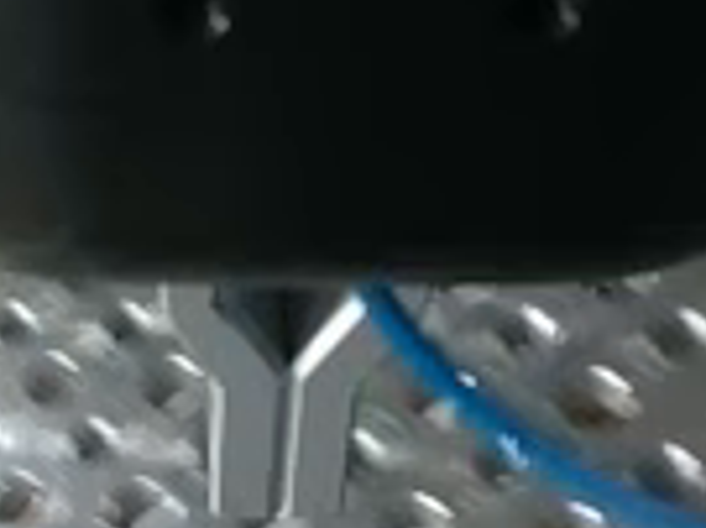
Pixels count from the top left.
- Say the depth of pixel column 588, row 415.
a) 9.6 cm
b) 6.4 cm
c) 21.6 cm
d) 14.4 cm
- c
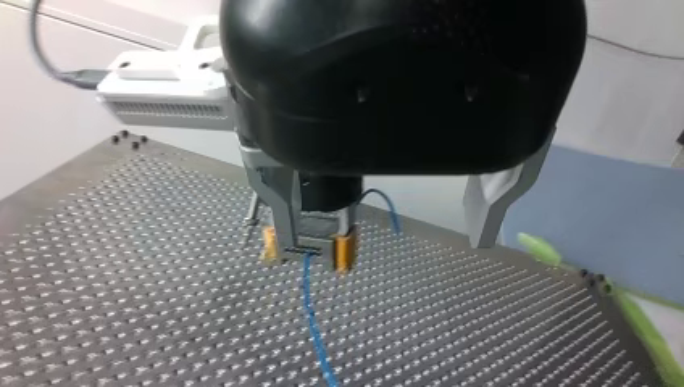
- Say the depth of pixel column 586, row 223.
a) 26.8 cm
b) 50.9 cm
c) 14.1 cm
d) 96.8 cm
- d
